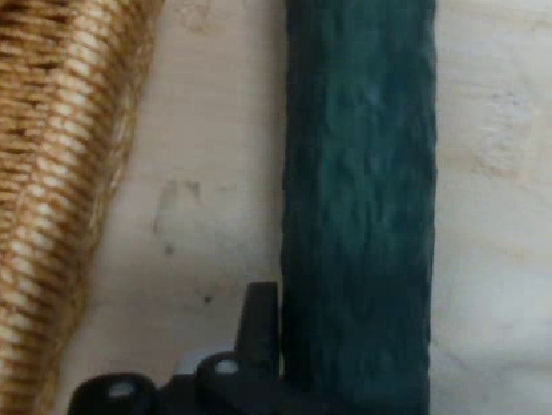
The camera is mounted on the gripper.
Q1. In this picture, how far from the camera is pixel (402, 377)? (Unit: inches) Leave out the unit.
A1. 6.5

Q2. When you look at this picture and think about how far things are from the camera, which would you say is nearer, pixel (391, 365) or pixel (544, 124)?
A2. pixel (391, 365)

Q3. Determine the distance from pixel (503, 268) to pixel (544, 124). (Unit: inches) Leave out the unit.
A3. 1.6

